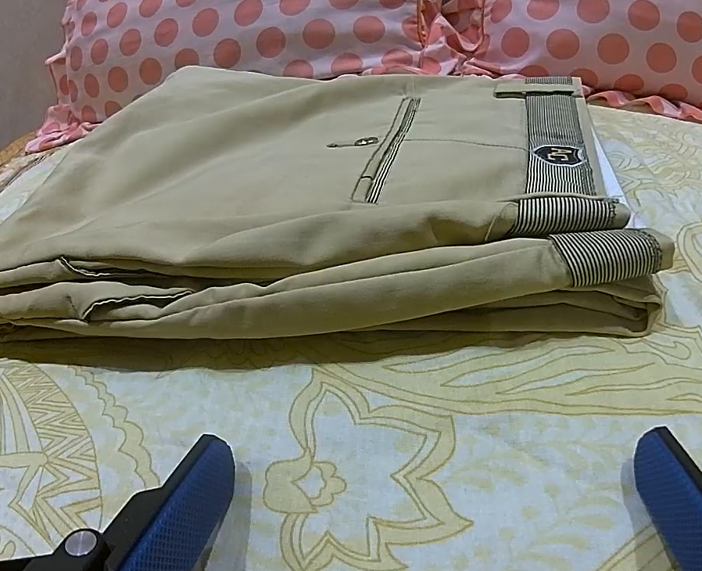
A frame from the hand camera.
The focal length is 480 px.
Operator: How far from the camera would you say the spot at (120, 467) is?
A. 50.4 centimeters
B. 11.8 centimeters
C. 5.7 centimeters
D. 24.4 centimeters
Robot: B. 11.8 centimeters
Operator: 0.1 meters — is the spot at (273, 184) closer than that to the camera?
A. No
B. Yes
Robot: A. No
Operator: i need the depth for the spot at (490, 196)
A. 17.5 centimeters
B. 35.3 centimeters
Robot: A. 17.5 centimeters
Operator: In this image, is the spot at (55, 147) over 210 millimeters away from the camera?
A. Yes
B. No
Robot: A. Yes
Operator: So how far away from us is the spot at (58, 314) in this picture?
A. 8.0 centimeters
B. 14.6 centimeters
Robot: B. 14.6 centimeters
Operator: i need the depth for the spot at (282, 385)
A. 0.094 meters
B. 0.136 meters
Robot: B. 0.136 meters
